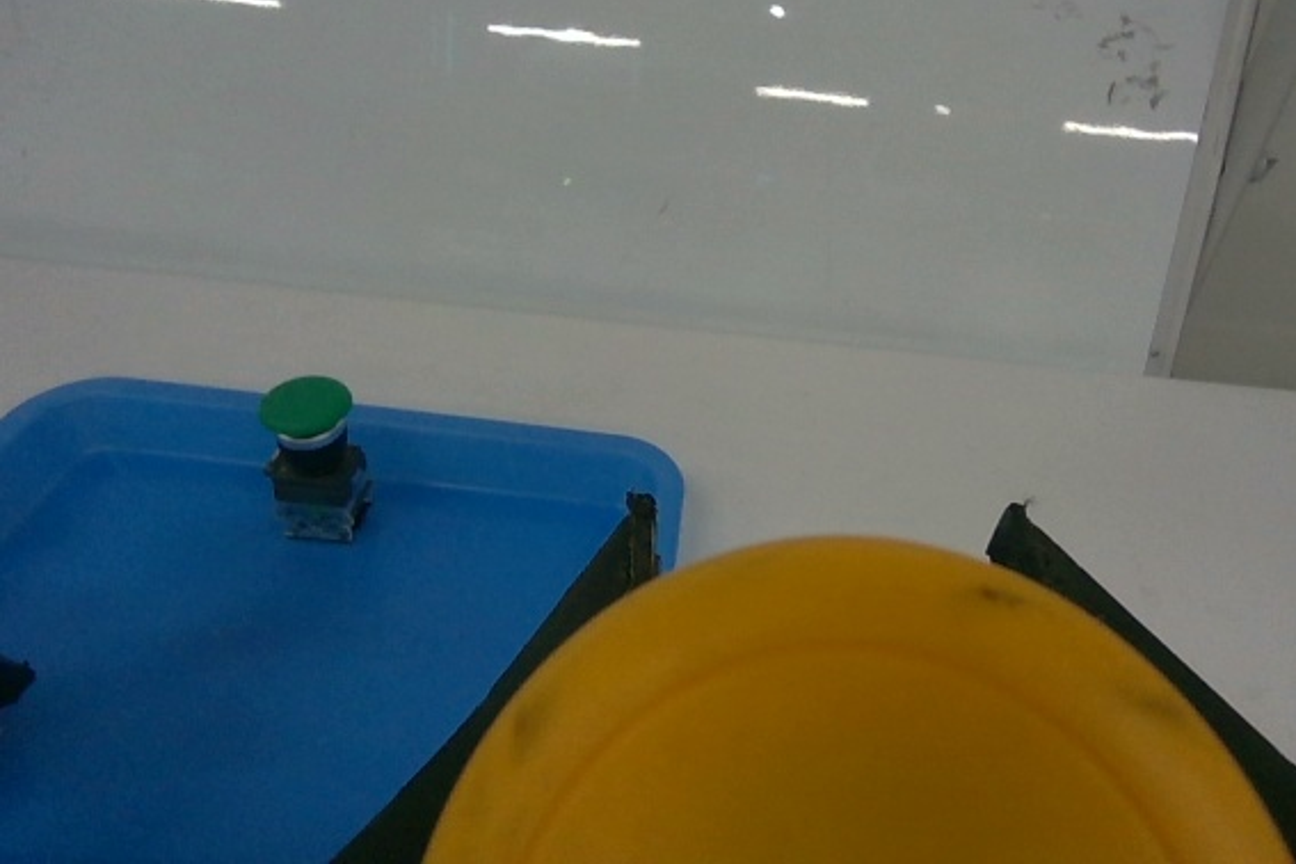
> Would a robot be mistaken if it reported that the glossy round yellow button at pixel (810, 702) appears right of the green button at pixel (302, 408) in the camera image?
No
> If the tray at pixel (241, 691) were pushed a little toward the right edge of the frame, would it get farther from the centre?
No
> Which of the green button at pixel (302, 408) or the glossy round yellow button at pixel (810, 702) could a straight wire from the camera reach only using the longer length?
The green button
